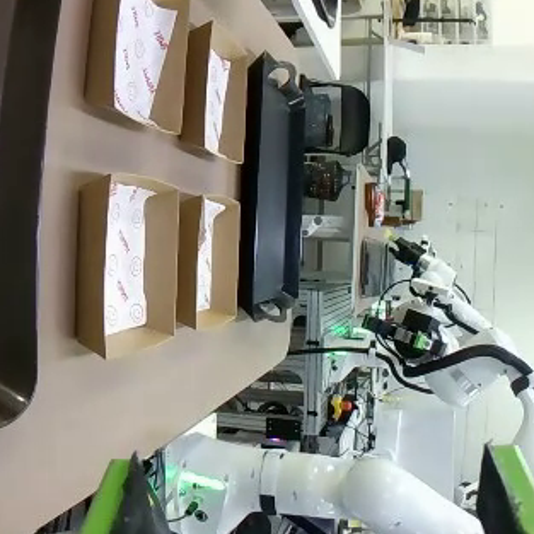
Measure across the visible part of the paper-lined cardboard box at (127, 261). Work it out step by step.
True size ~ 15.5 cm
Opposite edges: (127, 174), (127, 352)
Size in the image = 352 - 174 = 178 px
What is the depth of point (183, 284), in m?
0.651
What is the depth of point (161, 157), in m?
0.600
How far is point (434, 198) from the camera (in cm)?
482.8
